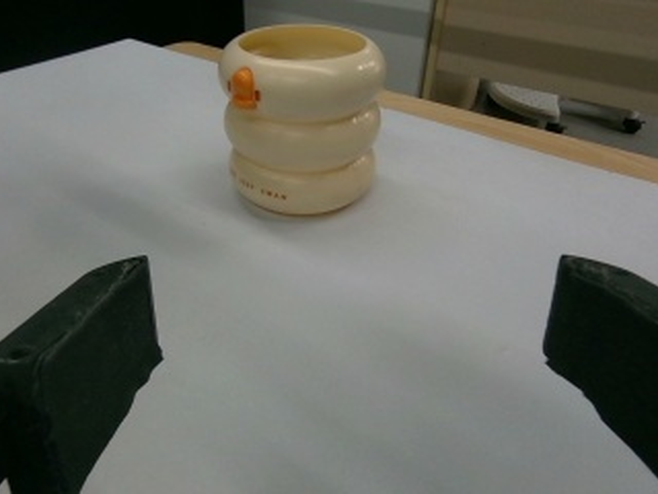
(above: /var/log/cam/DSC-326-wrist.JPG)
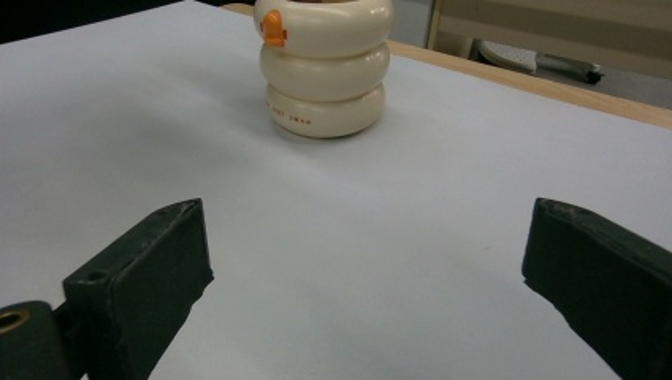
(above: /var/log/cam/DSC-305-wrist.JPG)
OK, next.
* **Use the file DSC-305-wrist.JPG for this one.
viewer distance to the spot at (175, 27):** 19.1 inches
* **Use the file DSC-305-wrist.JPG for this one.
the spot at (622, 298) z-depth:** 2.6 inches
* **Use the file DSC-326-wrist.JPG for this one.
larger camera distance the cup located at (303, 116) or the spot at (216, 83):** the spot at (216, 83)
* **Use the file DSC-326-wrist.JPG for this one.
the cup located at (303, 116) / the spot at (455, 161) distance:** 6.5 inches
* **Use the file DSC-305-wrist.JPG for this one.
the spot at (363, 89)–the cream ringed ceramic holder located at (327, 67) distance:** 1.3 inches
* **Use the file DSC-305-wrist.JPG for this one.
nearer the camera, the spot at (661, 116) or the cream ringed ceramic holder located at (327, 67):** the cream ringed ceramic holder located at (327, 67)
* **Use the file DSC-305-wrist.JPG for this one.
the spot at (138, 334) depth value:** 2.5 inches
